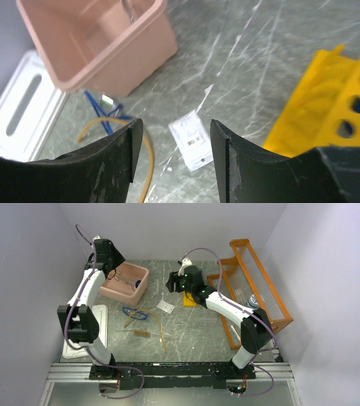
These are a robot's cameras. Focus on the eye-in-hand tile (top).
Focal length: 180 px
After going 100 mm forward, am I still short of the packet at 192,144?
No
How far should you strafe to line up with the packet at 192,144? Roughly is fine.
21 mm right
